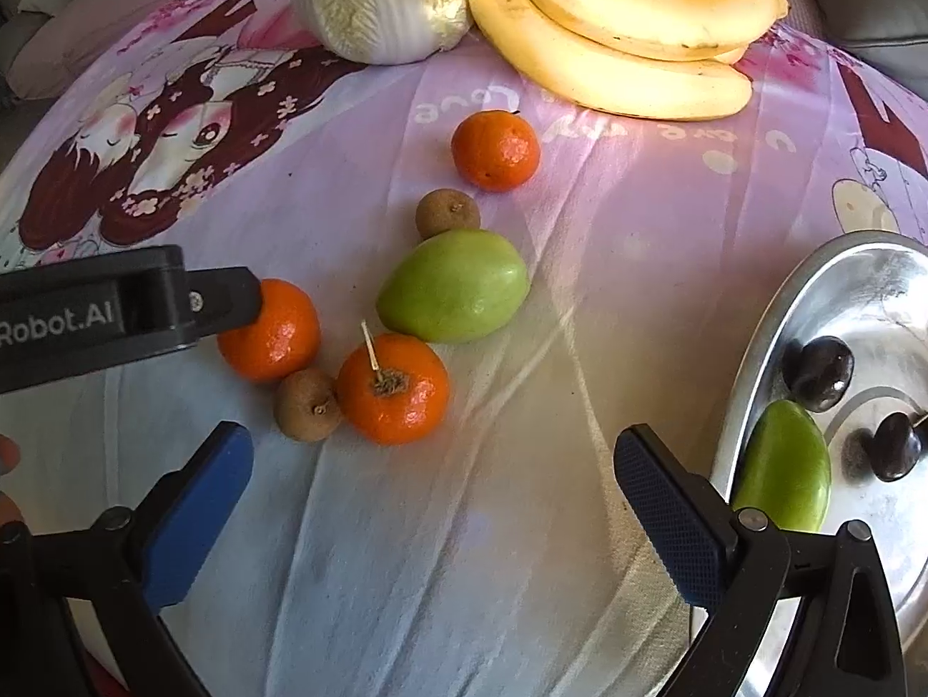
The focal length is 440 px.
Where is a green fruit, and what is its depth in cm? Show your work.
Position in the image: (459, 284)
Edges: (383, 323), (519, 255)
Span in the image = √((519 - 383)² + (323 - 255)²) = 152 px
Real span ≈ 5.3 cm
Distance from the camera = focal length × real span / span in the image = 440 × 5.3 / 152 = 15.3 cm
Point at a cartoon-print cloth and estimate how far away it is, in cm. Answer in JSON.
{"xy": [475, 572], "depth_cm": 12.2}
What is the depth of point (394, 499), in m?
0.139
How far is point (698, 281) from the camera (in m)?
0.153
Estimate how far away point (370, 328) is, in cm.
17.0
